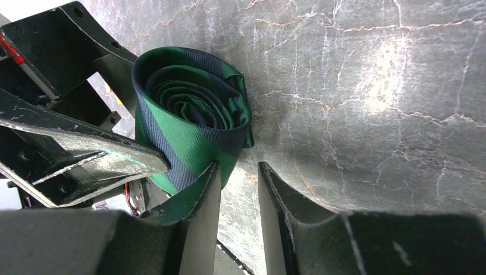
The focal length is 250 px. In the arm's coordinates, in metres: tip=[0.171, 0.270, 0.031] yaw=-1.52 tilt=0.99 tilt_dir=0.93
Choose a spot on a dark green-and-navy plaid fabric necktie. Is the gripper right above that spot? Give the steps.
Dark green-and-navy plaid fabric necktie: pixel (208, 114)
Spot straight below the gripper: (266, 156)
Error right in the picture ~ -0.025 m
Error up in the picture ~ 0.027 m
Picture right, in the arm's axes = (cos(yaw), sin(yaw)) = (cos(-1.52), sin(-1.52)) = (0.051, -0.999)
Picture up, in the arm's axes = (-sin(yaw), cos(yaw)) = (0.999, 0.051)
Move = error right * picture right + error up * picture up = -0.025 * (0.051, -0.999) + 0.027 * (0.999, 0.051) = (0.026, 0.026) m
New position = tip + move = (0.171, 0.270) + (0.026, 0.026) = (0.197, 0.296) m
Length of the move = sqrt(0.026**2 + 0.026**2) = 0.037 m
Lined up (within 0.02 m)? 0.037 >= 0.02, so no
